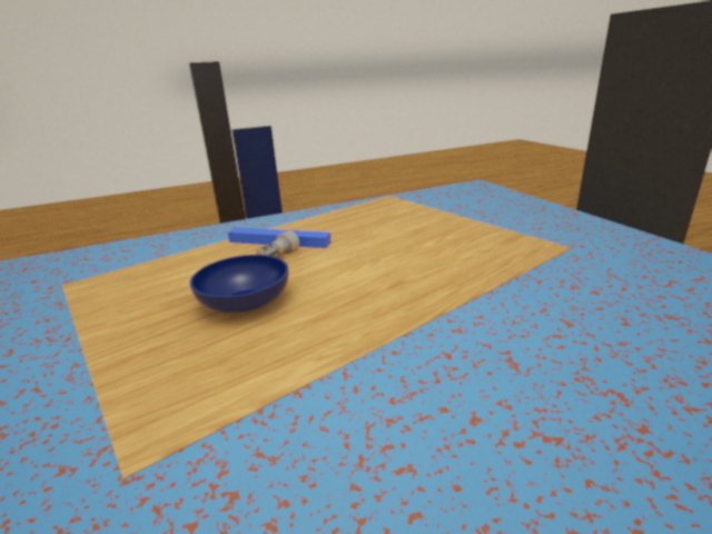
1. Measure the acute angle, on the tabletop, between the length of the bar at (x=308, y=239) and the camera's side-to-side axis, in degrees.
15 deg
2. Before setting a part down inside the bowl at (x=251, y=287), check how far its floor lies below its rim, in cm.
2.7cm
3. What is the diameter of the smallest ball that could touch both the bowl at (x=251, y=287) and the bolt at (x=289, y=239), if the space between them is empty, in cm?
3.4cm
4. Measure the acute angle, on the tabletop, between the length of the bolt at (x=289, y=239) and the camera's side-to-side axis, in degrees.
54 deg
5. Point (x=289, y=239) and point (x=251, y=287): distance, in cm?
8.8cm
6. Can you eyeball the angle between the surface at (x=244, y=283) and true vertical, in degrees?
59 deg
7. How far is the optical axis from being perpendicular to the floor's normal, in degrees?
25 deg
